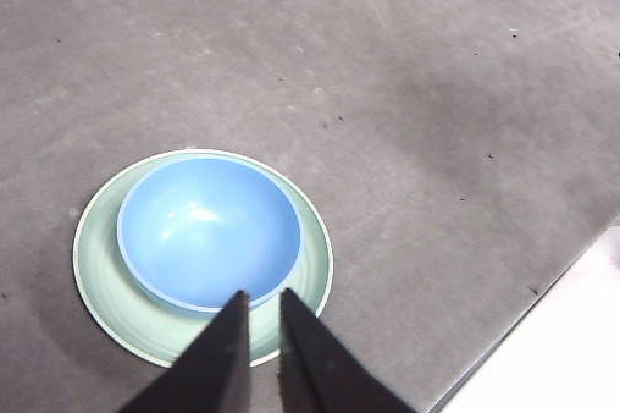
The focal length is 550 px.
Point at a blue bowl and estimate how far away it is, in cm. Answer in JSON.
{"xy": [209, 230], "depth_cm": 46.5}
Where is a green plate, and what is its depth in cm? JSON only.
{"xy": [154, 330], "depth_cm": 40.2}
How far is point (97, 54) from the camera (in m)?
0.587
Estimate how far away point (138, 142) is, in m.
0.520
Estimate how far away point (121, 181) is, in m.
0.471
